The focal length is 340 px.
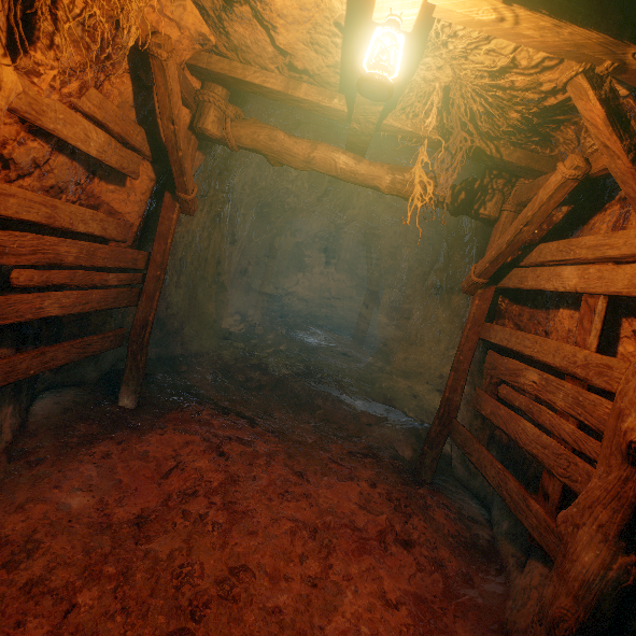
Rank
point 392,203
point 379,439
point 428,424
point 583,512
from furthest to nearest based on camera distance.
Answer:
point 392,203
point 428,424
point 379,439
point 583,512

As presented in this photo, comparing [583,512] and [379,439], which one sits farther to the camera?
[379,439]

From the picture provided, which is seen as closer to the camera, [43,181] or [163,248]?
[43,181]

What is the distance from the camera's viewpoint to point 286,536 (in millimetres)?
3151

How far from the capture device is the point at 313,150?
4357mm

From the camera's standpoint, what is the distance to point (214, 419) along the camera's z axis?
4.73 metres

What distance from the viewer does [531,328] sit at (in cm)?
417

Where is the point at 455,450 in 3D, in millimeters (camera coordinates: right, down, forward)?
(2238, 2149, 5546)

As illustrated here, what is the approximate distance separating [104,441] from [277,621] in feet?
8.43

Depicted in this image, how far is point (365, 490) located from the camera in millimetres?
4012

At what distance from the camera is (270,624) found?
7.64 ft

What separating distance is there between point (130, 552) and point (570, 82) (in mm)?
4776

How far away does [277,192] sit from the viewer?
1078 cm

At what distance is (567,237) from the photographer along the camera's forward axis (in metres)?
3.74

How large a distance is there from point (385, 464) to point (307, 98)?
4.67 m

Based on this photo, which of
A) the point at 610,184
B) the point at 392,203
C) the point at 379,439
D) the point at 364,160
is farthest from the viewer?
the point at 392,203

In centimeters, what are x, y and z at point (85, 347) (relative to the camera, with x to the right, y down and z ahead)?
(-251, 31, 375)

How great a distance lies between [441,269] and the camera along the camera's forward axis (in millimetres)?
7323

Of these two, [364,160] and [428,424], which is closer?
[364,160]

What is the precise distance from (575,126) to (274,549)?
16.3ft

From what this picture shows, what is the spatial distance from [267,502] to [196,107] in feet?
15.0

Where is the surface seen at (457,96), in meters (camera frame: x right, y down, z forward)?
(1.35, -2.14, 3.32)

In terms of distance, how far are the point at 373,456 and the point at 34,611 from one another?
382 cm
